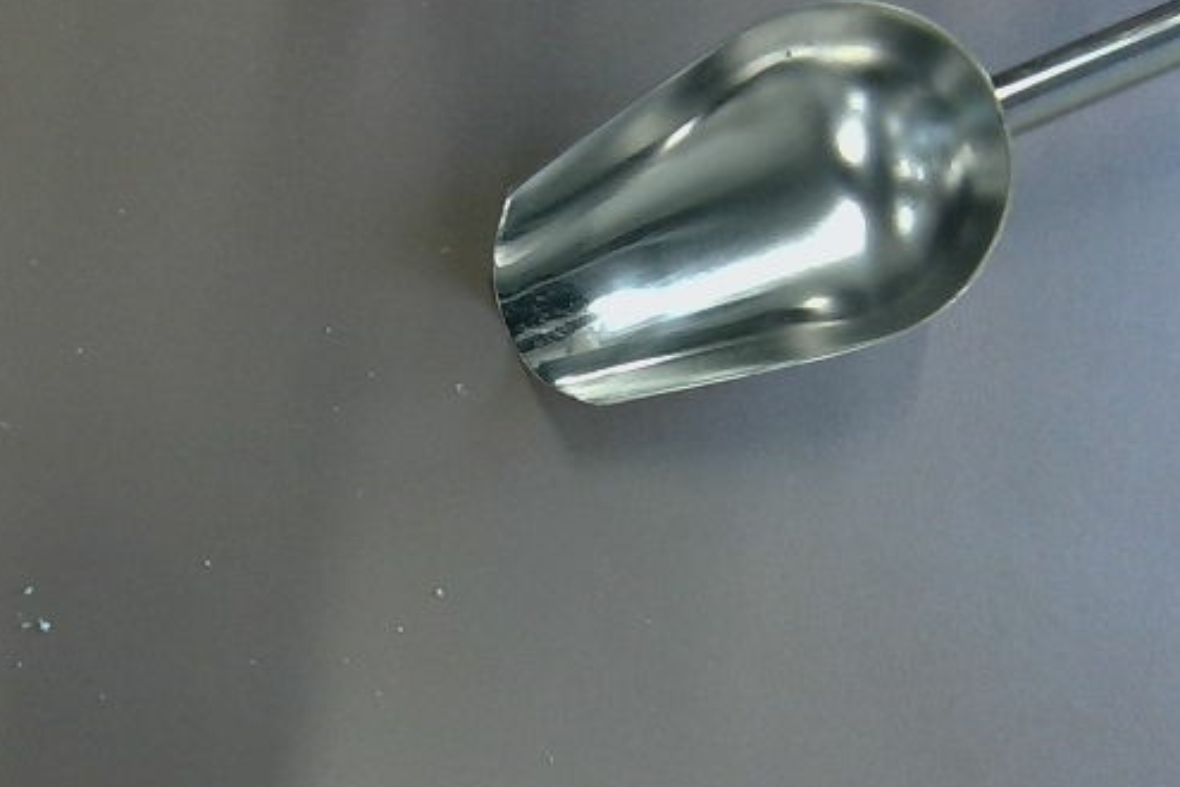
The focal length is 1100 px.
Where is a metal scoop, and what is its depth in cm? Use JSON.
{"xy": [759, 196], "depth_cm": 31.7}
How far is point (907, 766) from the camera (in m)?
0.341
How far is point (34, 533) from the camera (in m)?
0.329
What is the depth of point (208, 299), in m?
0.335
